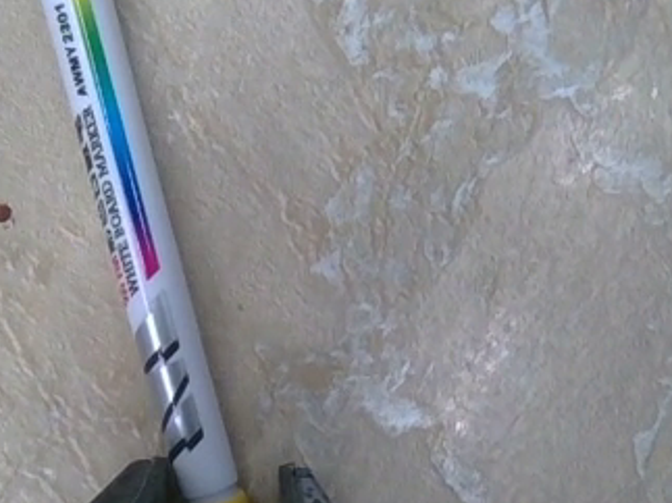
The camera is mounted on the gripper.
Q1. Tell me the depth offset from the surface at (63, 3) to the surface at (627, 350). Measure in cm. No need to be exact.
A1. 2 centimetres, approximately.

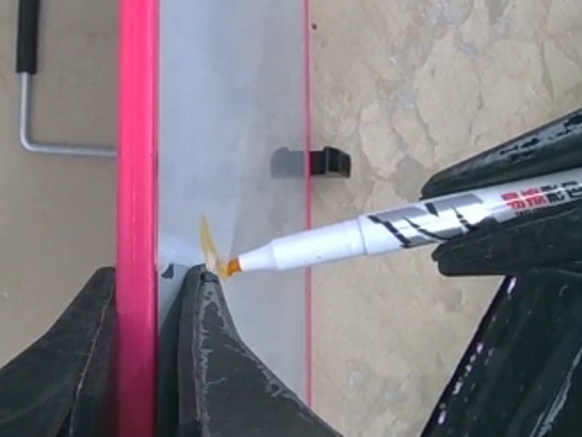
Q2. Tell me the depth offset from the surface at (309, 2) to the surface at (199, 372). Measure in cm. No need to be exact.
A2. -32 centimetres, approximately.

